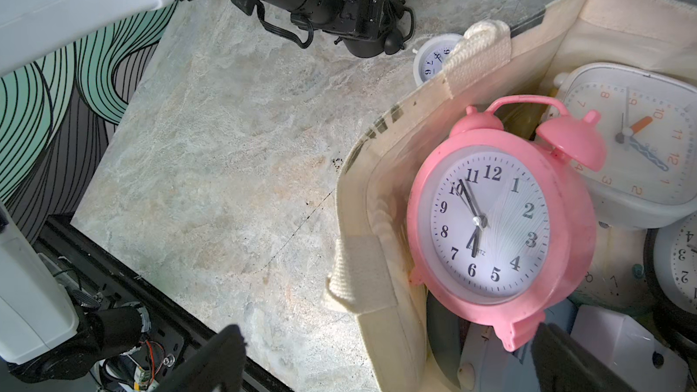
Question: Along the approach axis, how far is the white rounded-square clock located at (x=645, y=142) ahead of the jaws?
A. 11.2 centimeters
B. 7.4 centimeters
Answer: A

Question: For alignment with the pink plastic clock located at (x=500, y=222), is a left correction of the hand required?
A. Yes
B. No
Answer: B

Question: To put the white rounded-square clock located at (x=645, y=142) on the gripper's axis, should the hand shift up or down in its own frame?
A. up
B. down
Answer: A

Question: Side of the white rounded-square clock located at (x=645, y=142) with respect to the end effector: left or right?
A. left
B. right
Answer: B

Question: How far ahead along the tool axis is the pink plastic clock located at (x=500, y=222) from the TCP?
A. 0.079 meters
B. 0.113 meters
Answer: A

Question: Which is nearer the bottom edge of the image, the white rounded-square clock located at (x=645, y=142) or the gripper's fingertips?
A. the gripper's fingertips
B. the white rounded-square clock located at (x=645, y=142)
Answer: A

